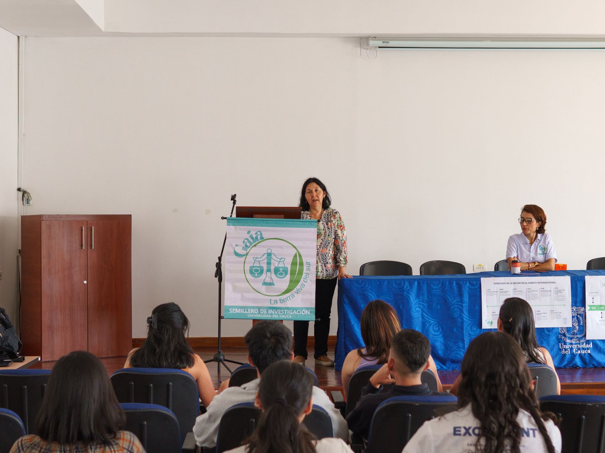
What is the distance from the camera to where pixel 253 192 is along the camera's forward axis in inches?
270

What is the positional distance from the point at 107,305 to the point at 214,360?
154 centimetres

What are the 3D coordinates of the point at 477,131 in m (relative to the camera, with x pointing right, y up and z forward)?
(1.93, 1.05, 6.90)

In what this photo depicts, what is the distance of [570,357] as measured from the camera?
16.7 ft

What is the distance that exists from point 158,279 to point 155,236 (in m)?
0.47

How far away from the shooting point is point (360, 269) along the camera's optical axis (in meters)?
6.20

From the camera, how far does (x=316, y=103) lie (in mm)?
6832

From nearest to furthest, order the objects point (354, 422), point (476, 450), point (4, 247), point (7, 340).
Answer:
point (476, 450), point (354, 422), point (7, 340), point (4, 247)

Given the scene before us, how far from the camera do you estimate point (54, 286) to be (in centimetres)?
609

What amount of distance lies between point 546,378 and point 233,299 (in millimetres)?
2616

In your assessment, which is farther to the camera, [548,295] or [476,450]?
[548,295]

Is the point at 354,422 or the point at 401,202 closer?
the point at 354,422

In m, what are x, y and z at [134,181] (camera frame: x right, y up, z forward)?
(-1.80, 0.48, 6.82)

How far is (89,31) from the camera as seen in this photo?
6.58m

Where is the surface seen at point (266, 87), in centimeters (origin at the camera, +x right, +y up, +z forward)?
(-39, 150, 682)

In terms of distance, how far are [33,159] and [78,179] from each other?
51 cm

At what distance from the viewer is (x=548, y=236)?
5.58 metres

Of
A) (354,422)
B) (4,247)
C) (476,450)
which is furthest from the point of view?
(4,247)

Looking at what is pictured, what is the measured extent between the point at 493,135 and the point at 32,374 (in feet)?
17.9

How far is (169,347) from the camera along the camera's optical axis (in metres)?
3.23

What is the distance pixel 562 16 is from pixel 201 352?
17.1 feet

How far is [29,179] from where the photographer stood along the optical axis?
6.80 m
